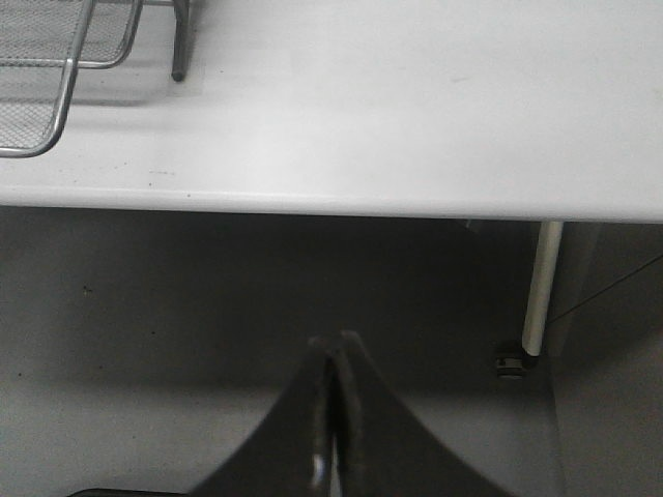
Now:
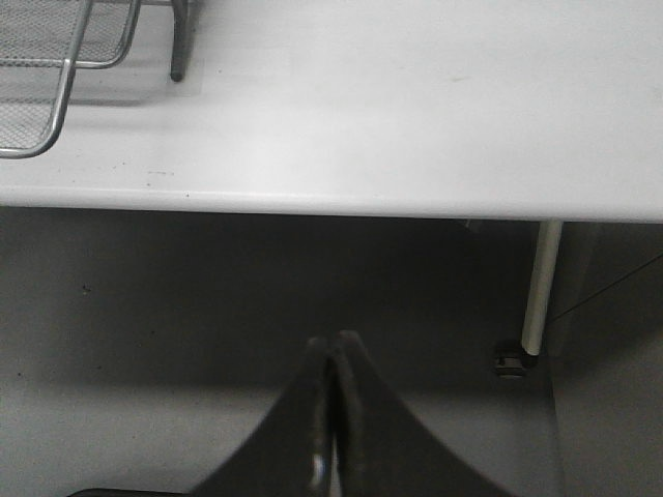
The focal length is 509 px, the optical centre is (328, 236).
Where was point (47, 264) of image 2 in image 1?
[47, 264]
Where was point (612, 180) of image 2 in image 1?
[613, 180]
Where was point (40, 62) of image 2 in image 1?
[42, 62]
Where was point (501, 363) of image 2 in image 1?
[502, 364]
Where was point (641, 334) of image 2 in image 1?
[642, 335]
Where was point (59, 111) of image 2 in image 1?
[61, 111]
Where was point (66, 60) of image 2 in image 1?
[68, 60]
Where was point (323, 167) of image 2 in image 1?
[324, 167]
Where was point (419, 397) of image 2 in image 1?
[419, 397]
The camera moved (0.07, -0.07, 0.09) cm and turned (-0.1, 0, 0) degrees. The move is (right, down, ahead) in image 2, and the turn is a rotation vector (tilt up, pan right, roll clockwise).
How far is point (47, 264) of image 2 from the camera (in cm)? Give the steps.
Match in image 1: (47, 264)
Lens distortion: small
Without the rotation = (47, 264) rotated by (0.1, 0, 0) degrees = (47, 263)
Shift in y = 263 - 264 = -1 px, too small to triangulate
Depth by eye ≈ 118.4 cm
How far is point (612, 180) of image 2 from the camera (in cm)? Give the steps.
Match in image 1: (613, 180)
Lens distortion: small
Without the rotation = (613, 180) rotated by (0.1, 0, 0) degrees = (613, 179)
Shift in x = 613 - 612 = 1 px, too small to triangulate
Depth by eye ≈ 40.7 cm
